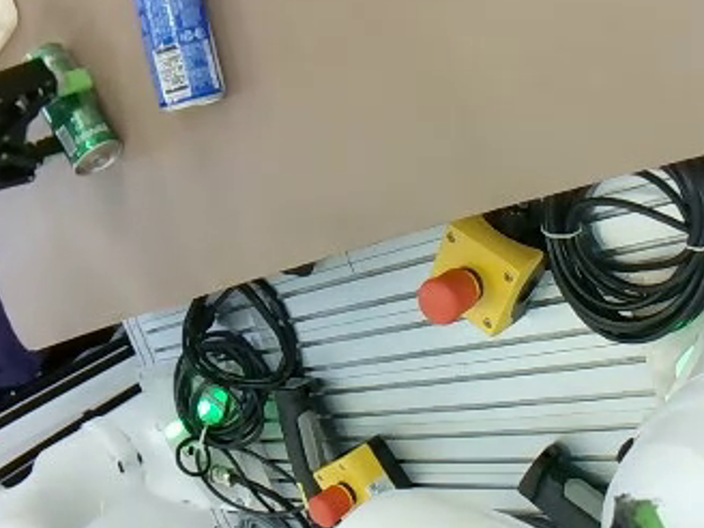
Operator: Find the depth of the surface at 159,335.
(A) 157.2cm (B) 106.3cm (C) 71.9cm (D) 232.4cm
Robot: (B) 106.3cm
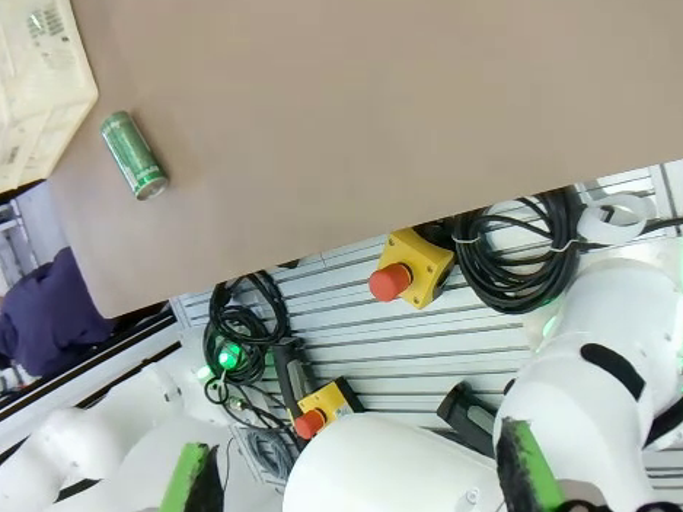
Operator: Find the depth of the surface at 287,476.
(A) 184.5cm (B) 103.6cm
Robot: (B) 103.6cm
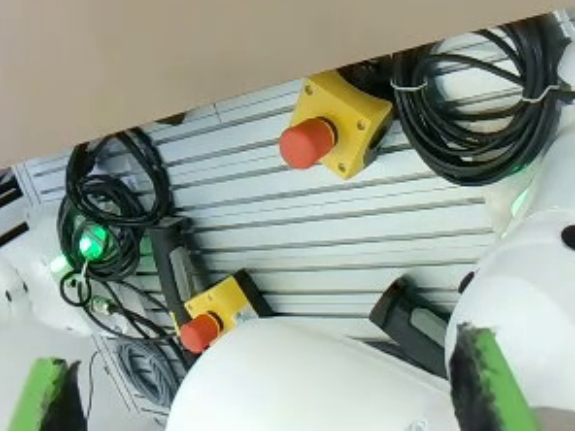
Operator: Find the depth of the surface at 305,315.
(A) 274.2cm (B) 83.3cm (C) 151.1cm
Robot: (B) 83.3cm
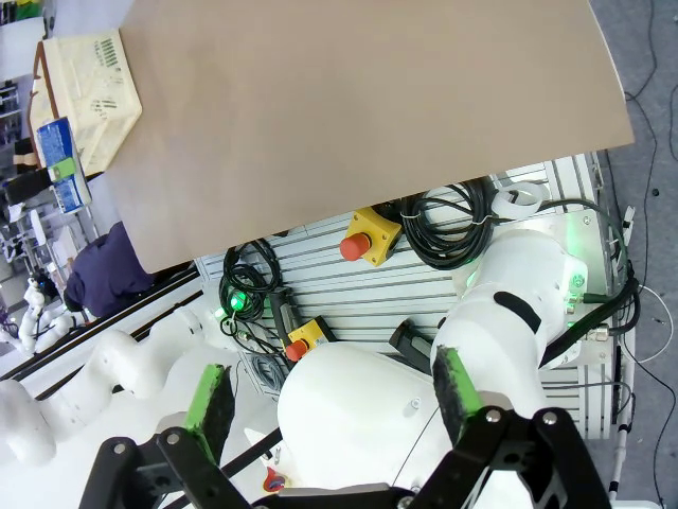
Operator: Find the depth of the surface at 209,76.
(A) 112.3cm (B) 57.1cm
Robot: (B) 57.1cm
